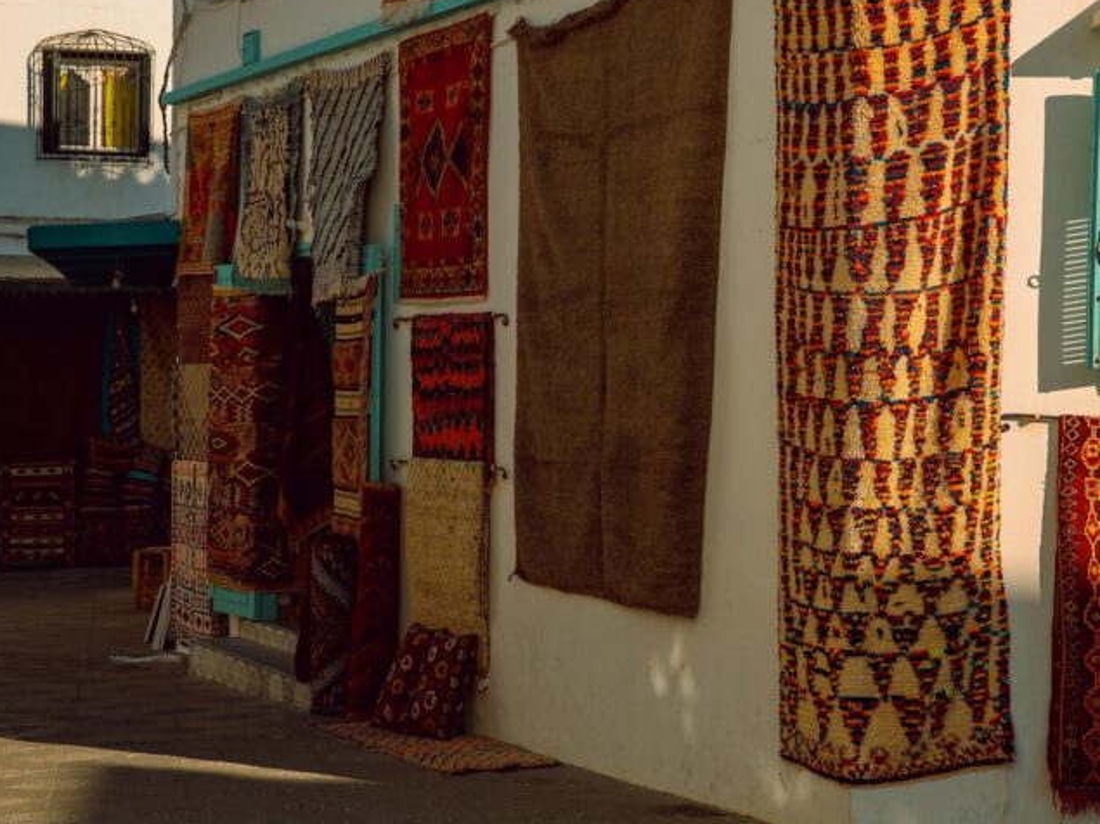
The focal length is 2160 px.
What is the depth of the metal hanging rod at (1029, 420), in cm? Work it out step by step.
Edge pixels: (1001, 426), (1059, 417)
True size ≈ 18.9 cm
Size in the image = √((1059 − 1001)² + (426 − 417)²) = 59 px
Depth = focal length × true size / size in the image = 2160 × 18.9 / 59 = 691.9 cm
